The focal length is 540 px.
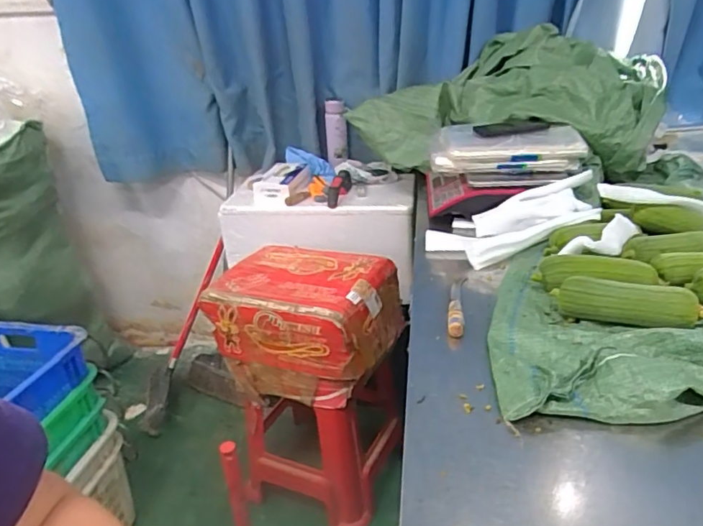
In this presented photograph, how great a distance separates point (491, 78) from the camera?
4.700ft

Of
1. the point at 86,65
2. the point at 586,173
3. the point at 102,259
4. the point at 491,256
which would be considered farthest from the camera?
the point at 102,259

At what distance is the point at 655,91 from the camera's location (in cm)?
126.5

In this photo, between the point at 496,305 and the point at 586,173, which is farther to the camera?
the point at 586,173

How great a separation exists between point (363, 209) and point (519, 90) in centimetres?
52.0

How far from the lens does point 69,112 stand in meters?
1.745

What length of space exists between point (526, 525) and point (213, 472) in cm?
138.2

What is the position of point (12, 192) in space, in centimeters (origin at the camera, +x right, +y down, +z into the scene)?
(-91.3, -18.7, 157.1)

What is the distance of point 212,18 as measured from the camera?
1510mm

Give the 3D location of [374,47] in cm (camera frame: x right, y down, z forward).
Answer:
(6.7, -58.8, 150.0)

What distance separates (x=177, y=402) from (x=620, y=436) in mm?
1631

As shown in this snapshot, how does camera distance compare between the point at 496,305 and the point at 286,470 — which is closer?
the point at 496,305

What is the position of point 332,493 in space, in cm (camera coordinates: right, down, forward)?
(-4.7, 61.4, 142.5)

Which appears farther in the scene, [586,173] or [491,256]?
[586,173]

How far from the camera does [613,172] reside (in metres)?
1.218

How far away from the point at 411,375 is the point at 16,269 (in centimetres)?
138.0

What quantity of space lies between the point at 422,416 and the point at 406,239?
86.4 cm

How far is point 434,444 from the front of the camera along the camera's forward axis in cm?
61.5

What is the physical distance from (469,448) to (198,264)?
1.623 metres

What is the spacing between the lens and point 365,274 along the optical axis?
1339mm

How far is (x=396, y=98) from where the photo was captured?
148.6 cm

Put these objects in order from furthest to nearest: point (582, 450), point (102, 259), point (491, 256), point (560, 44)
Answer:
1. point (102, 259)
2. point (560, 44)
3. point (491, 256)
4. point (582, 450)

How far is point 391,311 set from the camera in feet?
4.463
